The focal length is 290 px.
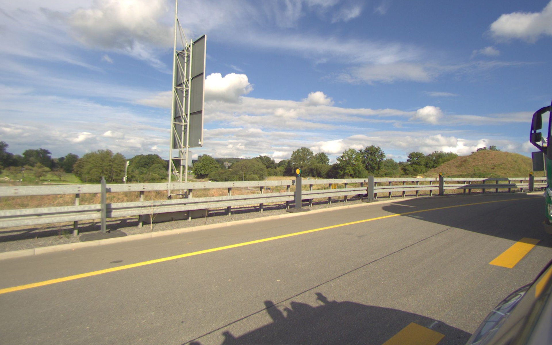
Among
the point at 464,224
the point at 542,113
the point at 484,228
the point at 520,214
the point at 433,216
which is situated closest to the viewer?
the point at 542,113

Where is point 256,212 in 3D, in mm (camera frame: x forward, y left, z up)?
(9440, 519, -1381)

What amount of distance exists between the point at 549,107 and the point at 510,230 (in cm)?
300

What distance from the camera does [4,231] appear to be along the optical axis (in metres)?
6.39

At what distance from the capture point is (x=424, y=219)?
8900 mm

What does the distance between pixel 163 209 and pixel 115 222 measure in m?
1.51

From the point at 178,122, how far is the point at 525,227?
9.91 meters

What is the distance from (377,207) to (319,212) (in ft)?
9.76

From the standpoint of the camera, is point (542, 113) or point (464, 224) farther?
point (464, 224)

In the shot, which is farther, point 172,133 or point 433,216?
point 433,216

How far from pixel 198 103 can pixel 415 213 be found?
8.20m

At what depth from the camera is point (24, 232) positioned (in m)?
6.24

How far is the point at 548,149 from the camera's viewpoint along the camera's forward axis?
5.94m

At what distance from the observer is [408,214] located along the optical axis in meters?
9.96

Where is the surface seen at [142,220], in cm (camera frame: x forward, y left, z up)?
(774, 352, -135)

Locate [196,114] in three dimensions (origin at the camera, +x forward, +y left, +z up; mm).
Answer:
(8242, 2200, 1528)

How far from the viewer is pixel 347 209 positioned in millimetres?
11190

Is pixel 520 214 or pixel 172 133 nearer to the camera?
pixel 172 133

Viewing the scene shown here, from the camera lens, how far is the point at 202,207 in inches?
307

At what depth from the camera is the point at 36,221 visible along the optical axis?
17.9 feet

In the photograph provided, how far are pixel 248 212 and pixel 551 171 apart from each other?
7.53 metres

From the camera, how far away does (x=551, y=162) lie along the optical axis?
5757 millimetres

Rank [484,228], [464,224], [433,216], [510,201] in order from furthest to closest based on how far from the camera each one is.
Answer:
[510,201] > [433,216] > [464,224] > [484,228]
